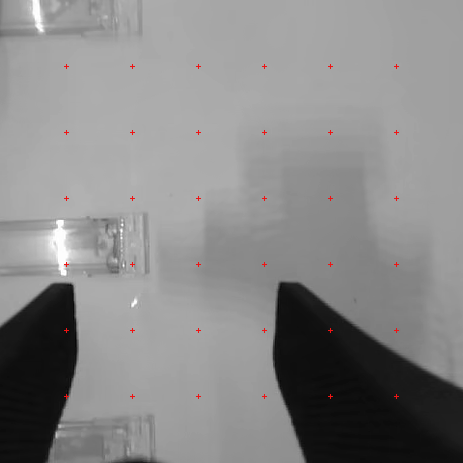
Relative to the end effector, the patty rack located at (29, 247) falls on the left.
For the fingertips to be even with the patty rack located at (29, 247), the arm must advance 16.6cm.
